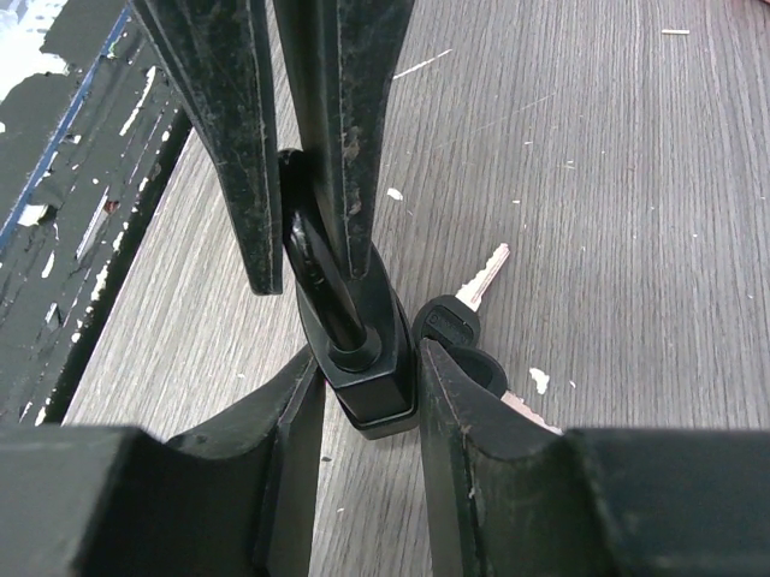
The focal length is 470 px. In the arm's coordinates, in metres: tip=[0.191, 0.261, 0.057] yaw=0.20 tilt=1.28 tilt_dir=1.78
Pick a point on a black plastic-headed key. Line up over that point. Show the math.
Black plastic-headed key: at (448, 321)
Where the gripper would land: (371, 350)
Gap right in the image ≈ 0.029 m
Gap up in the image ≈ 0.025 m
Image right, in the arm's axes = (cos(yaw), sin(yaw)) = (cos(0.20), sin(0.20)) = (0.980, 0.199)
Image up, in the arm's axes = (-sin(yaw), cos(yaw)) = (-0.199, 0.980)
Move = gap right × image right + gap up × image up = 0.029 × (0.980, 0.199) + 0.025 × (-0.199, 0.980) = (0.023, 0.030) m
New position = tip + move = (0.191, 0.261) + (0.023, 0.030) = (0.214, 0.291) m
Distance to move = √(0.023² + 0.030²) = 0.038 m
Lined up already (within 0.02 m)? 0.038 ≥ 0.02, so no
